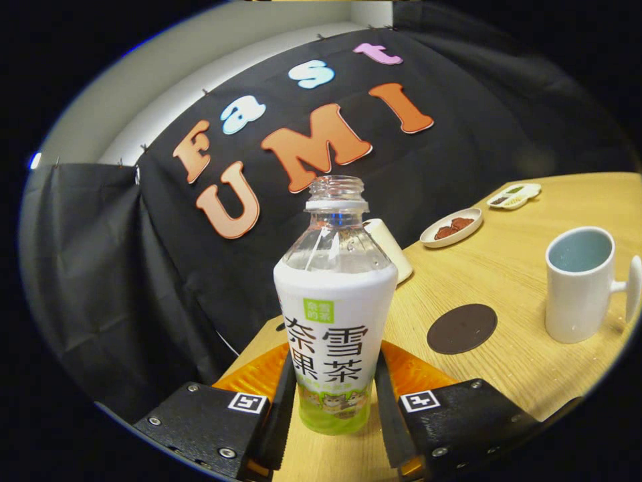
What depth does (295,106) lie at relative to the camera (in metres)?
0.740

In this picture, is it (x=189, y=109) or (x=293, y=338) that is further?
(x=189, y=109)

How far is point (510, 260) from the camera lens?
25.1 centimetres

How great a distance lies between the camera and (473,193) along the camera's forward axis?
666mm

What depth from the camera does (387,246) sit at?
436 mm

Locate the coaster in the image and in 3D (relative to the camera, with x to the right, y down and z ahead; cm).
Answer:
[461, 328], at (17.2, 12.3, 20.9)

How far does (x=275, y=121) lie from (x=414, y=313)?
0.896 m

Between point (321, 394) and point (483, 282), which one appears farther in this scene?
point (483, 282)

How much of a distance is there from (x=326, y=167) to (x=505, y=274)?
26.03 inches

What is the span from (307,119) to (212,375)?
1.223 m

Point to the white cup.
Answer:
(580, 284)

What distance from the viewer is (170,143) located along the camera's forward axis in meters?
0.925

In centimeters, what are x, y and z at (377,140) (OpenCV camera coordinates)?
(19.7, -41.7, 69.8)

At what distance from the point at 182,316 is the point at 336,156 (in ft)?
3.069

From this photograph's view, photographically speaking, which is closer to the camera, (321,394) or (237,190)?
(321,394)

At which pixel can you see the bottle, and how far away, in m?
(334, 314), 0.082 m

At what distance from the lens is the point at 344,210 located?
0.094 m

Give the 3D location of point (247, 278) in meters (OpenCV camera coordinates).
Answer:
(-0.308, 0.173, 0.863)

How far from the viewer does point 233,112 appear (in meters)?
0.812

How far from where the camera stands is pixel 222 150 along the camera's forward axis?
83.2cm
